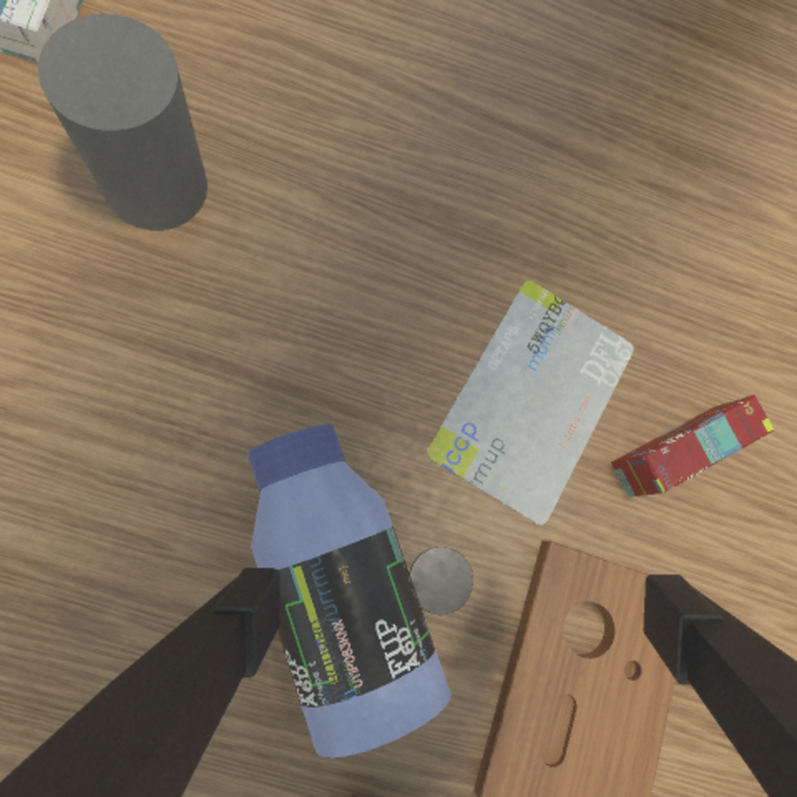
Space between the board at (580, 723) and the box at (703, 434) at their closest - 1.1 inches
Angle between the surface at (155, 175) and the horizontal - 90°
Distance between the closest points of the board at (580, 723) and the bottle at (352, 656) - 1.0 inches
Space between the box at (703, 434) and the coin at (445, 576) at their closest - 2.8 inches
